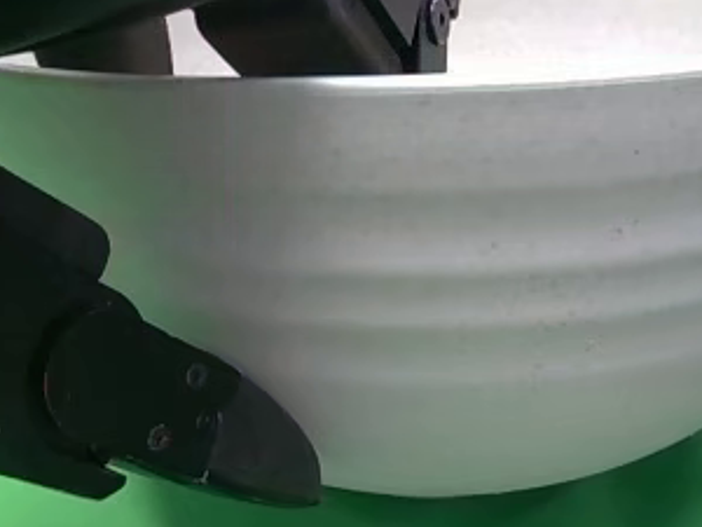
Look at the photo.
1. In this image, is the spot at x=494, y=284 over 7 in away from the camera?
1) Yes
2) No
2)
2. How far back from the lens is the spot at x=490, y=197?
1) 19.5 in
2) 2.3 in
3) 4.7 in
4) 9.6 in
3)
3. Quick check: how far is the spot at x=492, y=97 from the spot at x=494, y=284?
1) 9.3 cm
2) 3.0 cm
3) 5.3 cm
2)
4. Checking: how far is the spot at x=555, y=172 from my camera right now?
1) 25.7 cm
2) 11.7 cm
2)
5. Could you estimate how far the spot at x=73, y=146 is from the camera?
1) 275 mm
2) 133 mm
2)
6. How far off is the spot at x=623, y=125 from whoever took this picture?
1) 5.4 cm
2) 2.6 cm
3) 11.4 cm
3)
